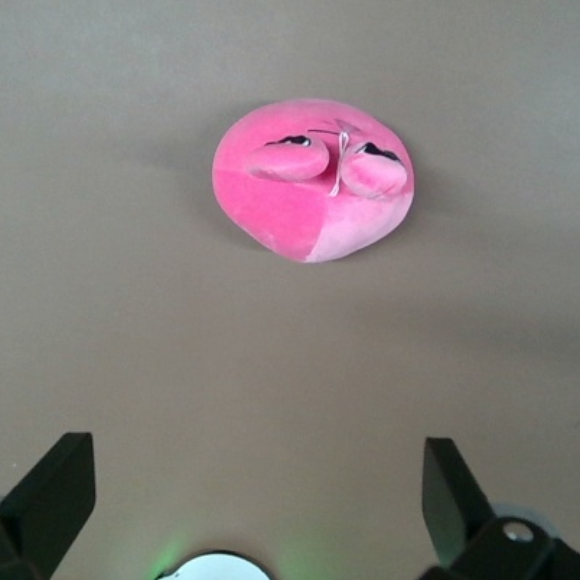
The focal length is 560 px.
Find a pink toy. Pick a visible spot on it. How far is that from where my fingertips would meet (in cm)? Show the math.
Where the fingertips would meet: at (258, 472), depth: about 16.4 cm
Pink toy: at (313, 179), depth: about 44.4 cm
Ahead = object depth - fingertip depth = 44.4 - 16.4 = 28.0 cm
Right of the fingertips: about 2.6 cm
Down from the fingertips: about -12.7 cm
Total distance = sqrt(ahead^2 + right^2 + down^2) = sqrt(28.0^2 + 2.6^2 + (-12.7)^2) = 30.9 cm
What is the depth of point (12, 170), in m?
0.616
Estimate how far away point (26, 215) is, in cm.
62.5
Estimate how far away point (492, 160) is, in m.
0.581
